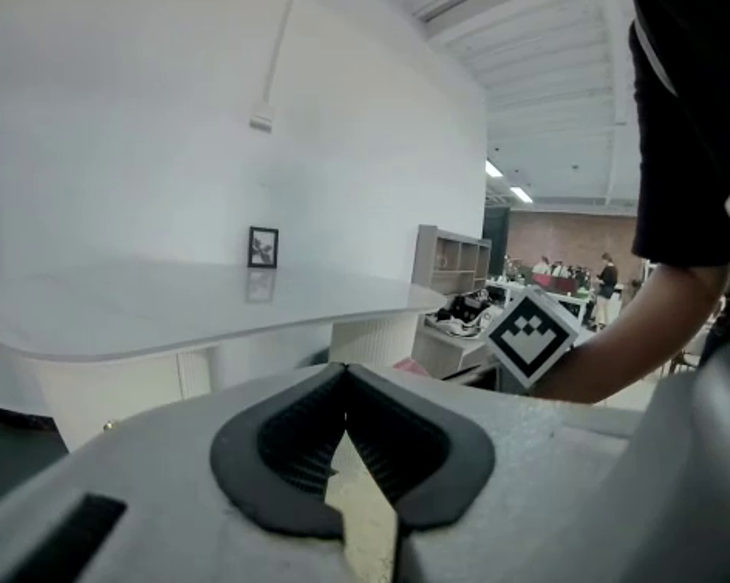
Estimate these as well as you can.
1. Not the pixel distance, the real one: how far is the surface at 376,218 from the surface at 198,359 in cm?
98.7 centimetres
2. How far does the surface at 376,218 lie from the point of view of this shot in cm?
115.0 centimetres
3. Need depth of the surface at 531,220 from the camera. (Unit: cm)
487.0 centimetres
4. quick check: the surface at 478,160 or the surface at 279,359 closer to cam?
The surface at 279,359
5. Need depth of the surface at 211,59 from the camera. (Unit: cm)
47.3 centimetres
